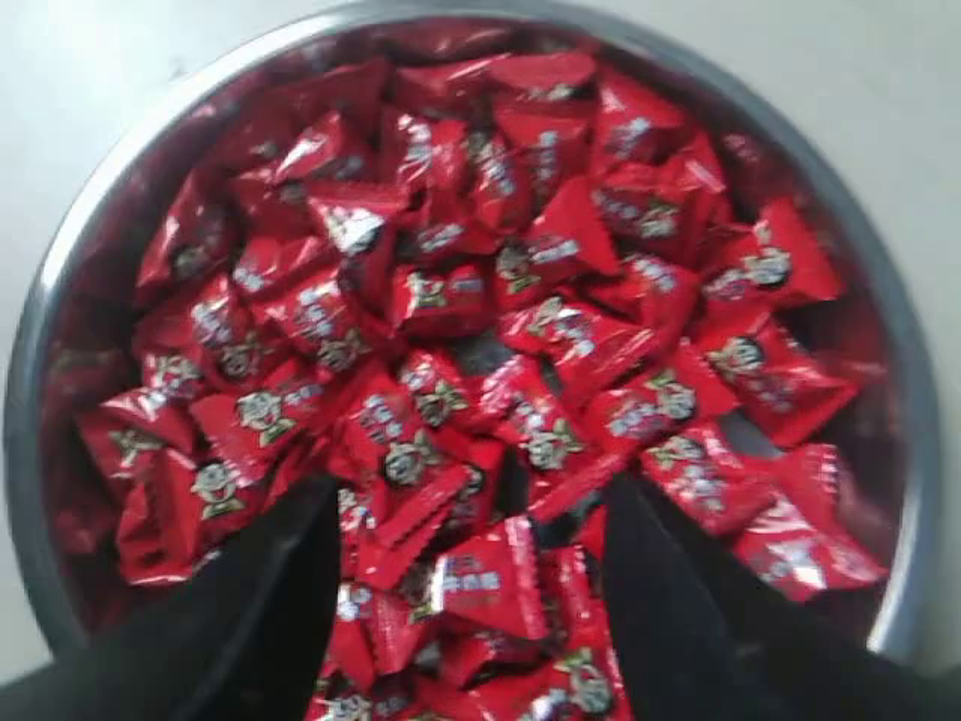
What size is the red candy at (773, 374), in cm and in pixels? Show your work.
Physical size ≈ 3.8 cm
Edge pixels: (719, 323), (823, 422)
Apparent size = sqrt((823 - 719)^2 + (422 - 323)^2) = 144 px
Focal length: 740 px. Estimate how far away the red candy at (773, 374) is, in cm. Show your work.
Distance from the camera = focal length * physical size / apparent size = 740 * 3.8 / 144 = 19.5 cm
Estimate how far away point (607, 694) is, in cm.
18.1
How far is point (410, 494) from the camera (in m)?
0.19
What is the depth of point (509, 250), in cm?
22.0
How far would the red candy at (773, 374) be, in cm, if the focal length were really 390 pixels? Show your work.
Distance from the camera = focal length * physical size / apparent size = 390 * 3.8 / 144 = 10.3 cm
